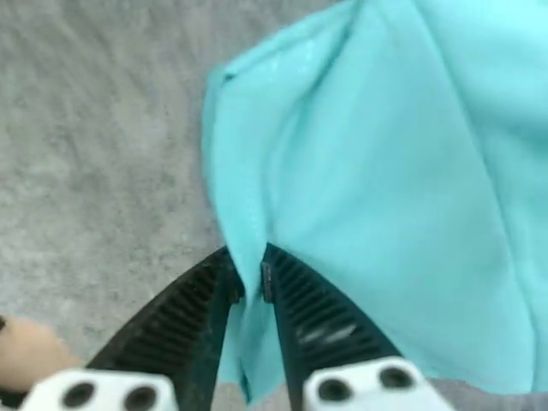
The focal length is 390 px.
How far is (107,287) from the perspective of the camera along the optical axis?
0.424 ft

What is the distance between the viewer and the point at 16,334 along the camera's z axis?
0.456 ft

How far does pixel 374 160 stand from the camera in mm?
113

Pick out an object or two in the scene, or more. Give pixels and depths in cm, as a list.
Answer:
- teal shirt (377, 170): 11.5 cm

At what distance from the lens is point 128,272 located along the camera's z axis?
127 millimetres

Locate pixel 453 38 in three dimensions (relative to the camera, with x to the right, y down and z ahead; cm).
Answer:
(4.6, -4.0, 9.7)

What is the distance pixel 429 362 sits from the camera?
0.146 metres

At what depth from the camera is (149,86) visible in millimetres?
100

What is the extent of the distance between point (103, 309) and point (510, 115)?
0.139 metres

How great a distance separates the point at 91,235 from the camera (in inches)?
4.74

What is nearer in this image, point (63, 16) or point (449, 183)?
point (63, 16)

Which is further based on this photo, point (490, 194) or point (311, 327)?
point (490, 194)

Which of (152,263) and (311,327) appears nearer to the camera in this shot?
(311,327)

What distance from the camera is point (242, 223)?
0.116m

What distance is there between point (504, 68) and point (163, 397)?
110mm

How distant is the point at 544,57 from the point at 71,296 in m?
0.155

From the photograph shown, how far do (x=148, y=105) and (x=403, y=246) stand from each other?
89 mm

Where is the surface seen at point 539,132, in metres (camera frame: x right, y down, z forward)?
(0.074, -0.019, 0.106)
